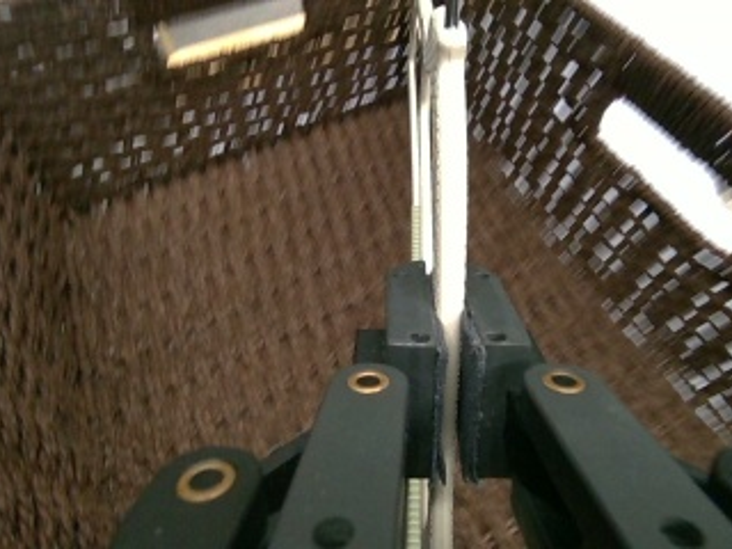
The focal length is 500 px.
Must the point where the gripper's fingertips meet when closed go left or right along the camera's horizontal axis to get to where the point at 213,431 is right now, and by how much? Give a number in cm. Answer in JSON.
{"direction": "left", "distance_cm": 8.4}

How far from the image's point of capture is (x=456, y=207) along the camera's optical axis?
3.40 inches

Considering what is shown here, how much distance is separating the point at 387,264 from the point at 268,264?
66 mm

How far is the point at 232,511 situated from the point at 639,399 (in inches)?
9.07

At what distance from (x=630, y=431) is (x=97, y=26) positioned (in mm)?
268

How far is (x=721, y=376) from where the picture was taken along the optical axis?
20.7 centimetres

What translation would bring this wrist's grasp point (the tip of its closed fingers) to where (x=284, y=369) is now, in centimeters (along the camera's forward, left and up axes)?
(13.3, 5.4, -3.9)

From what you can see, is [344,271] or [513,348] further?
[344,271]

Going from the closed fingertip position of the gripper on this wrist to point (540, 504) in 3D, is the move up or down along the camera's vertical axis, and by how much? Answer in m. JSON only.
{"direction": "down", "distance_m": 0.025}

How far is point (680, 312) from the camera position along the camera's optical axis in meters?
0.214

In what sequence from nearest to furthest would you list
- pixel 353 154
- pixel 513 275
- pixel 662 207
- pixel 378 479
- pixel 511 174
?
pixel 378 479
pixel 662 207
pixel 513 275
pixel 511 174
pixel 353 154

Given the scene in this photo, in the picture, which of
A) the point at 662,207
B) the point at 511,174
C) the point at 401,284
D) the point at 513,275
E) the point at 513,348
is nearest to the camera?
the point at 513,348

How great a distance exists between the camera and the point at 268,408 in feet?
0.776

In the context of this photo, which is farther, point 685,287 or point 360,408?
point 685,287

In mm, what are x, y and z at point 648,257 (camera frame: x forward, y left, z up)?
(221, -129, 8)

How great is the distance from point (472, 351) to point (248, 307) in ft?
0.655

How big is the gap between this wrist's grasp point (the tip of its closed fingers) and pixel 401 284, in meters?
0.015

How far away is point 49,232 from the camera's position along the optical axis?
26.4 centimetres

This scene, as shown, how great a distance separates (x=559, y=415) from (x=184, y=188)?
11.27 inches

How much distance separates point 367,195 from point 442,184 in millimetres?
218

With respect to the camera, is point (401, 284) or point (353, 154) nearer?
point (401, 284)

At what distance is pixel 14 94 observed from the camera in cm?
23.8

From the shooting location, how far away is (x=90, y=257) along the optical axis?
282mm

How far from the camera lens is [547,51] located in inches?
9.16

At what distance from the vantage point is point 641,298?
0.763ft

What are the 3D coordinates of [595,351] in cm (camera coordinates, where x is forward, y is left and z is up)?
(24.3, -11.5, -3.8)

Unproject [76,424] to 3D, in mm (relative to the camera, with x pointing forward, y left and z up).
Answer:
(218, 125, -65)
